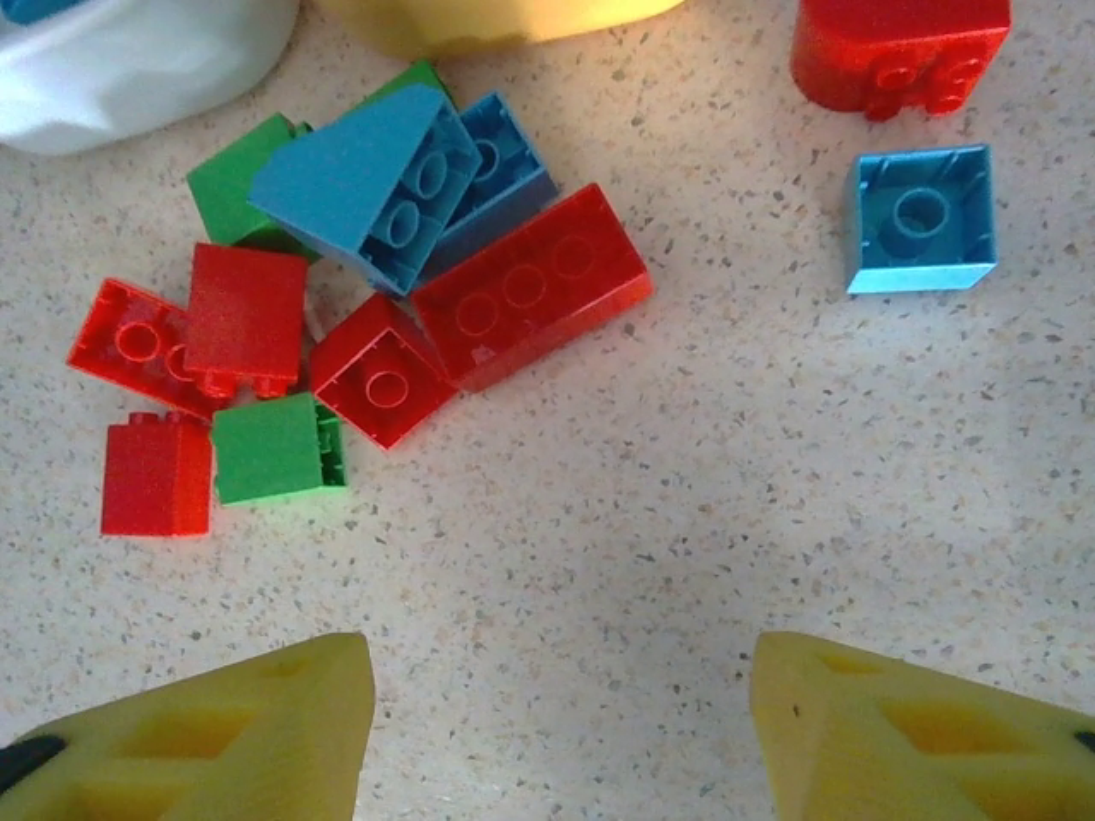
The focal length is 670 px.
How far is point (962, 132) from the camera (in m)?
0.188
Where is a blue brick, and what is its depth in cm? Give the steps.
Position in the image: (917, 206)
Opposite edges: (914, 153), (923, 289)
Apparent span = sqrt((923 - 914)^2 + (289 - 153)^2) = 136 px
Actual span: about 3.5 cm
Distance = focal length * actual span / apparent span = 670 * 3.5 / 136 = 17.2 cm
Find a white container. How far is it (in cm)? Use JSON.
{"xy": [105, 72], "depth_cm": 21.0}
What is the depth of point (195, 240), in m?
0.249
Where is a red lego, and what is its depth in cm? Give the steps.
Position in the image: (553, 281)
Opposite edges: (434, 347), (627, 236)
Apparent span = sqrt((627 - 434)^2 + (347 - 236)^2) = 223 px
Actual span: about 6.3 cm
Distance = focal length * actual span / apparent span = 670 * 6.3 / 223 = 18.9 cm
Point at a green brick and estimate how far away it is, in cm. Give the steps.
Position in the image: (279, 448)
Opposite edges: (215, 457), (339, 438)
Apparent span = sqrt((339 - 215)^2 + (457 - 438)^2) = 125 px
Actual span: about 4.0 cm
Distance = focal length * actual span / apparent span = 670 * 4.0 / 125 = 21.4 cm
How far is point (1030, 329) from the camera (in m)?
0.178
